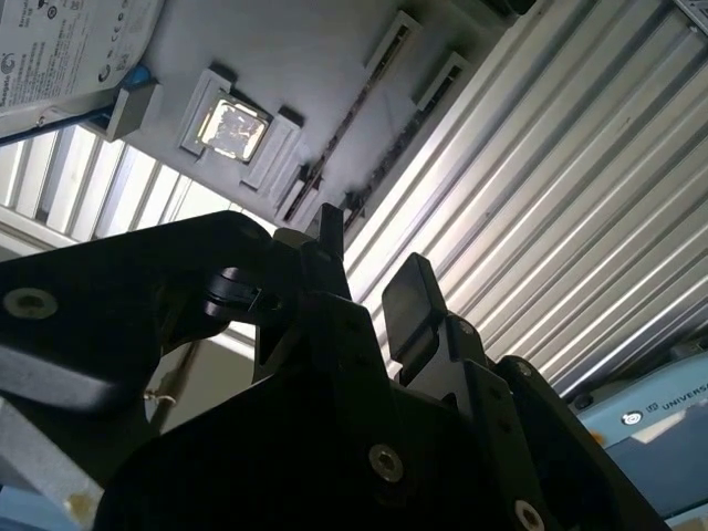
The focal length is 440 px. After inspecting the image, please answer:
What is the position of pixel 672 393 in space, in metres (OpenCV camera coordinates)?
(0.259, 0.104, 0.352)

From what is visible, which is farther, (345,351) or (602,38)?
(602,38)

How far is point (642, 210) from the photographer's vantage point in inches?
12.46

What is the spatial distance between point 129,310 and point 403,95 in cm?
23.5

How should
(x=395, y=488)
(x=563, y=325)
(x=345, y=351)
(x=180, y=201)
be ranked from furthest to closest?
(x=563, y=325) → (x=180, y=201) → (x=345, y=351) → (x=395, y=488)

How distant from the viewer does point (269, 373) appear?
0.10 m

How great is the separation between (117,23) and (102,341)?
0.678 feet

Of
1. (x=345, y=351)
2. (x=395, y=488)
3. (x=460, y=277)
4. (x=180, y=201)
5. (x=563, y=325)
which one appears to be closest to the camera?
(x=395, y=488)

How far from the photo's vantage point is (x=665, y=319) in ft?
1.20

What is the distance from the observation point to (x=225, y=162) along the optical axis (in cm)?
28.9

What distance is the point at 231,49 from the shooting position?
0.26 metres

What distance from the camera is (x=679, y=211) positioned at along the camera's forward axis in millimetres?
317

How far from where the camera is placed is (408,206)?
315 mm

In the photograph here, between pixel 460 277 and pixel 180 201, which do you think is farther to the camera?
pixel 460 277

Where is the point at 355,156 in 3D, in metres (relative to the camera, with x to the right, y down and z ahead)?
(0.002, -0.071, 0.288)

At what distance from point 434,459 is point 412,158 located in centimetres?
24.1

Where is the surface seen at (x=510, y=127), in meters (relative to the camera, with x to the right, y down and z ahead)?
(0.104, -0.090, 0.287)

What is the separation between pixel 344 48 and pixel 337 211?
0.517 ft

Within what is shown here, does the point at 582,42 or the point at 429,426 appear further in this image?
the point at 582,42

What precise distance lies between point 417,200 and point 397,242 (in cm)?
3.6

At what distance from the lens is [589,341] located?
37.9cm

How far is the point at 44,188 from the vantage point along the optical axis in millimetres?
310

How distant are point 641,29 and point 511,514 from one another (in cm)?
30.1
